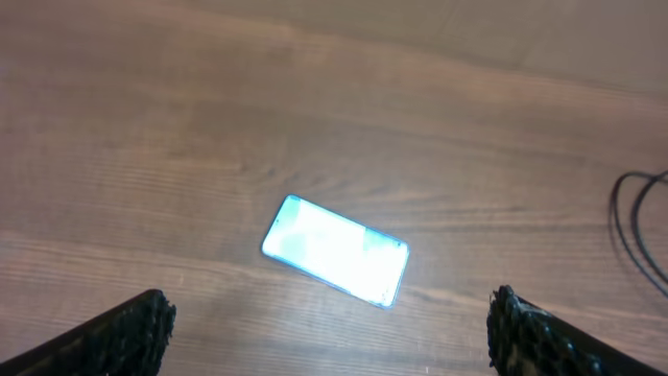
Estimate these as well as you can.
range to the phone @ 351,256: 0.378 m.
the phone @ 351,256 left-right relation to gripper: Right.
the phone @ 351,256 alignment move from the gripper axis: 0.018 m right and 0.162 m down.
